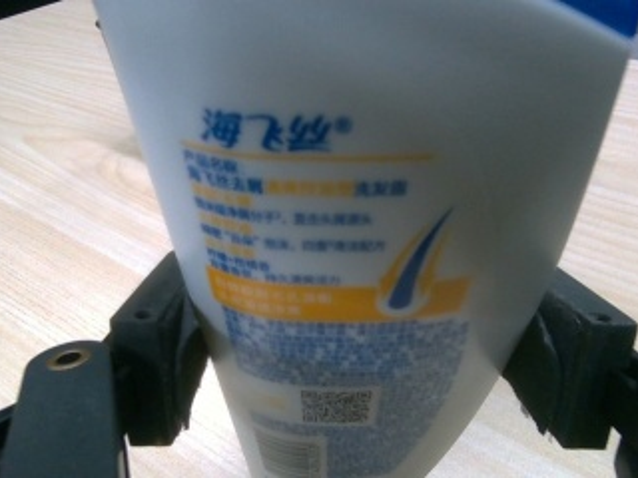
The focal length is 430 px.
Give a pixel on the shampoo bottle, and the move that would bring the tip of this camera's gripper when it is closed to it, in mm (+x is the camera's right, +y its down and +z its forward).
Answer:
[355, 200], offset (-2, -10, -70)

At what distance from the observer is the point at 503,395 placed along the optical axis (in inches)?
6.74

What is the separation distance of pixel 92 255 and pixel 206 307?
0.199 metres

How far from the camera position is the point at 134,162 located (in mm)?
291

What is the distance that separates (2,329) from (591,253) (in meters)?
0.289

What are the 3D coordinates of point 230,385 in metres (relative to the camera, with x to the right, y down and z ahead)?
(-0.014, 0.024, 0.070)

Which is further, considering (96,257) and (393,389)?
(96,257)

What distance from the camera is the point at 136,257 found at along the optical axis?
0.227 metres

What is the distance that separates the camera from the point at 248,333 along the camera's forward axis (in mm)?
56

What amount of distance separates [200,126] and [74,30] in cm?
56.3

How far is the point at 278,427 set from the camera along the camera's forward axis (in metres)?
0.071

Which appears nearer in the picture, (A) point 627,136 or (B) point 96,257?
(B) point 96,257

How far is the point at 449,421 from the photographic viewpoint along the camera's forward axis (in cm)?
7.5

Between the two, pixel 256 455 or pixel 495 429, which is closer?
pixel 256 455

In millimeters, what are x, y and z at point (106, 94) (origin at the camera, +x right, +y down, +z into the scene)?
(-182, -124, 364)

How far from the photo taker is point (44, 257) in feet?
0.750

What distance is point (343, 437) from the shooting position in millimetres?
71

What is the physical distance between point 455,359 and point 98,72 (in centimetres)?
44.0
